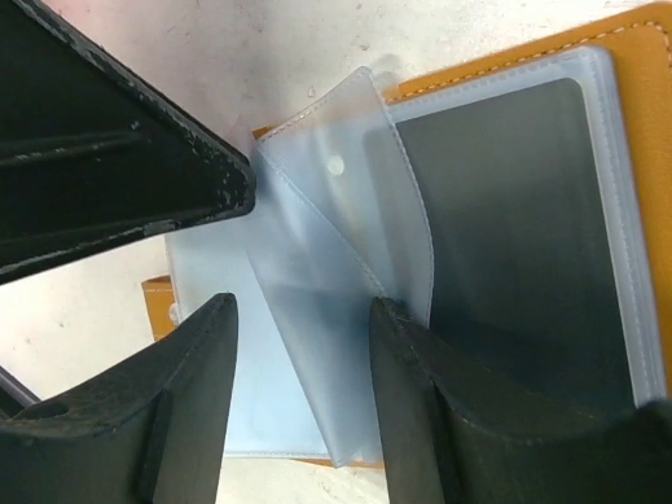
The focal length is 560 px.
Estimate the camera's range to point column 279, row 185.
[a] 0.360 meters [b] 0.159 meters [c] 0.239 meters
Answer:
[b]
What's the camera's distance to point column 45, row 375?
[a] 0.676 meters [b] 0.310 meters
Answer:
[b]
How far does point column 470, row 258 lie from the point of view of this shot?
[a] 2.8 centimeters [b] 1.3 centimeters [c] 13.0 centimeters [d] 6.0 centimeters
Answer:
[c]
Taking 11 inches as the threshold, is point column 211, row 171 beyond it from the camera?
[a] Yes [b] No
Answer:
[b]
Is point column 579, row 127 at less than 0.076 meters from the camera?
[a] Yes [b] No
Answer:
[b]
